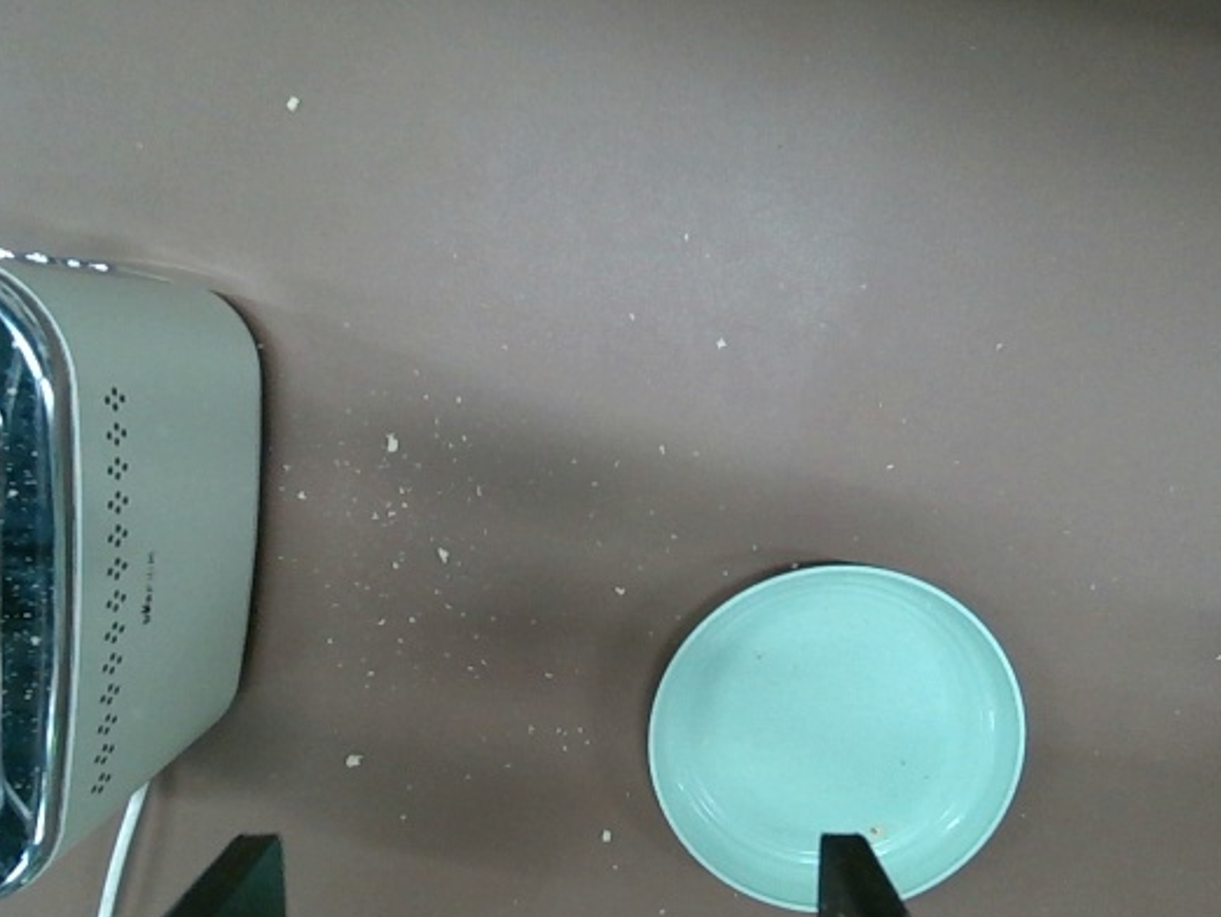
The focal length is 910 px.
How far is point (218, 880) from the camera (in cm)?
13.1
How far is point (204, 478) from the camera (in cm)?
41.3
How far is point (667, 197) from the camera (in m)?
0.46
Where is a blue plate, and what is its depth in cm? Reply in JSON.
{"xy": [840, 700], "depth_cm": 49.8}
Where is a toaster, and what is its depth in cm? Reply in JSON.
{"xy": [59, 408], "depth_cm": 30.8}
